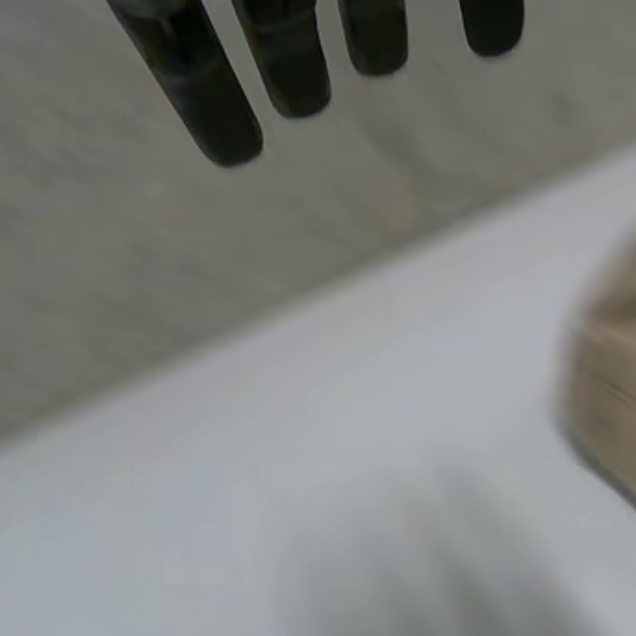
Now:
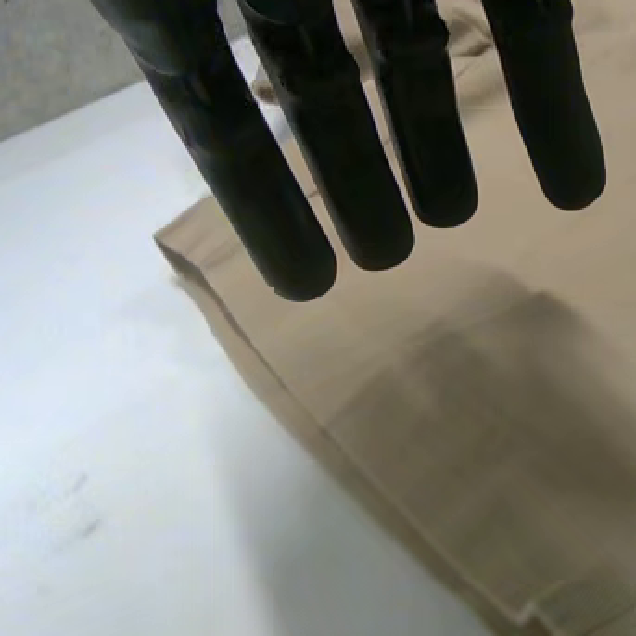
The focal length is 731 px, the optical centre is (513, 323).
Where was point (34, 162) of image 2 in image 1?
[150, 421]
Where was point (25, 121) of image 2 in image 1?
[144, 367]
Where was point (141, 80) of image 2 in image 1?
[260, 321]
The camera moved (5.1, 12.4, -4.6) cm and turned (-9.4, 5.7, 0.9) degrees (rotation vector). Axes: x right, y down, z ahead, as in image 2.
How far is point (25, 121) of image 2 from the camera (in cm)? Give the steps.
Same point in image 1: (144, 367)
Lens distortion: too large to triangulate
Depth by eye ≈ 64.6 cm
